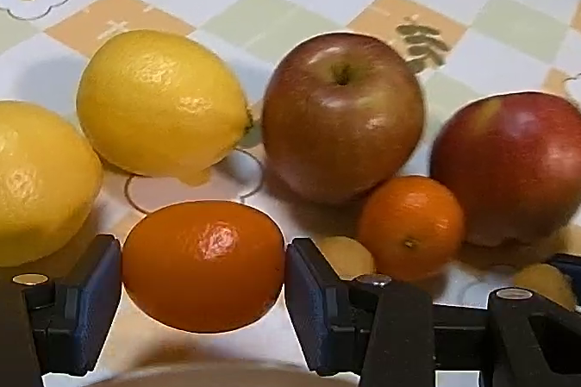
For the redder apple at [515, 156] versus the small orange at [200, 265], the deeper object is the redder apple.
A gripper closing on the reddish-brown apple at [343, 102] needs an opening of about 63 millimetres.
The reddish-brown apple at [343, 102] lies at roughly 218 millimetres from the camera.
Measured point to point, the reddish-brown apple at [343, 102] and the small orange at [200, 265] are 95 millimetres apart.
